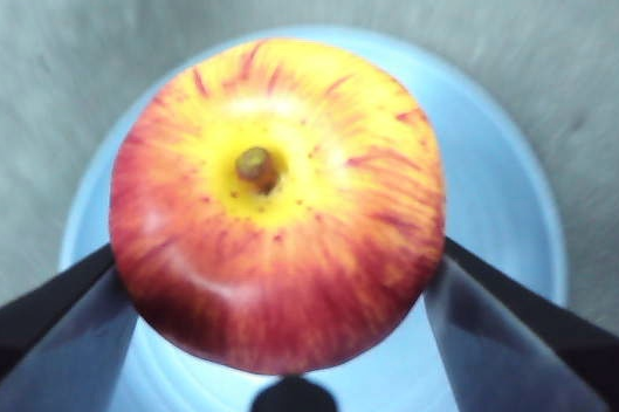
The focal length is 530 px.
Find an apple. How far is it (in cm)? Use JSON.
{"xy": [279, 184], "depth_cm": 9.6}
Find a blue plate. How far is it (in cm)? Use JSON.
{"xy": [502, 215], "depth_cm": 22.0}
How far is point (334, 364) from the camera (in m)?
0.09
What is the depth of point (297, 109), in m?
0.10
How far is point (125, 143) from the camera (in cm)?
10.4
